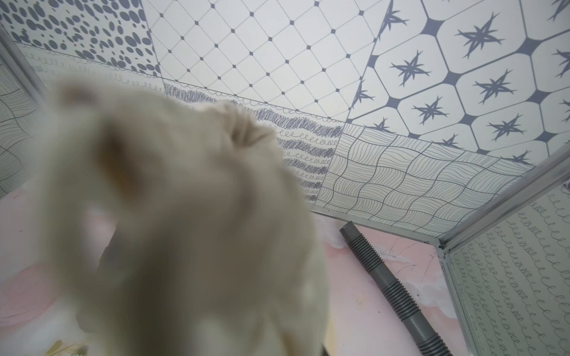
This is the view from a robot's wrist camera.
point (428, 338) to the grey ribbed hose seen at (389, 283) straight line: 98 millimetres
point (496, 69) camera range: 308 millimetres
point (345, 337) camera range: 391 millimetres
